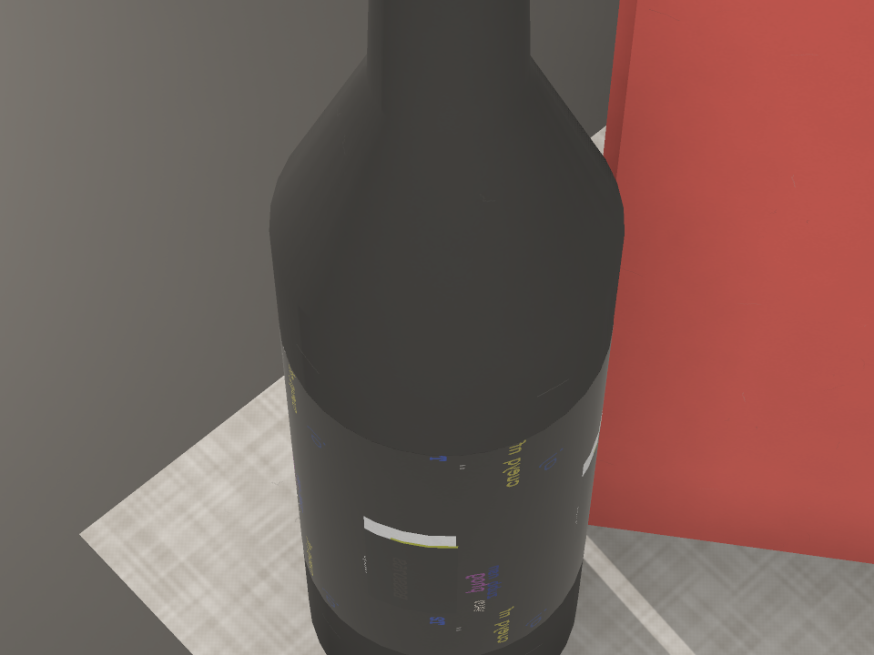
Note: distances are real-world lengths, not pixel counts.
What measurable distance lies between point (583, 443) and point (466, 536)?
0.04 meters

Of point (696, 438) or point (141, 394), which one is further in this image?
point (141, 394)

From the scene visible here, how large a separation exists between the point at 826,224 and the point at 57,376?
0.27 metres

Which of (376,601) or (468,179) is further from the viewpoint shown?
(376,601)

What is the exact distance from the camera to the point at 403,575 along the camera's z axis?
556 millimetres

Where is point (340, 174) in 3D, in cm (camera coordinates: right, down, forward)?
(-1.9, -3.1, 45.8)

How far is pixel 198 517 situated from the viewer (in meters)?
0.66

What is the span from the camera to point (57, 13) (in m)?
0.76

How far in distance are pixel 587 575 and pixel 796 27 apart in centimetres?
23.2

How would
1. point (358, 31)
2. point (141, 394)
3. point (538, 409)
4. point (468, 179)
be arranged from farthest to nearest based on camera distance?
1. point (358, 31)
2. point (141, 394)
3. point (538, 409)
4. point (468, 179)

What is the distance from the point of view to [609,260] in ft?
1.58

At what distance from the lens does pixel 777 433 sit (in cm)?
60.0

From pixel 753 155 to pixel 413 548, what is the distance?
0.406ft

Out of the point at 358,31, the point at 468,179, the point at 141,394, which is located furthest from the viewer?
the point at 358,31

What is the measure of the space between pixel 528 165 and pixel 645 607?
22.9 centimetres

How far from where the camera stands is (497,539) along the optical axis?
541 millimetres

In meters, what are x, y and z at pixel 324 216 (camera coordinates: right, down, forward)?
(-0.023, -0.022, 0.465)

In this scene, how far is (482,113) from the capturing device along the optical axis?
43.5 cm

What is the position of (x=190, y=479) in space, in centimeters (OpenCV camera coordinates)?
(-7.2, 4.4, 66.8)

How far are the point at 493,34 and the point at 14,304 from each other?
0.32 m

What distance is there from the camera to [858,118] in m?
0.48

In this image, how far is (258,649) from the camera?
64.0 cm
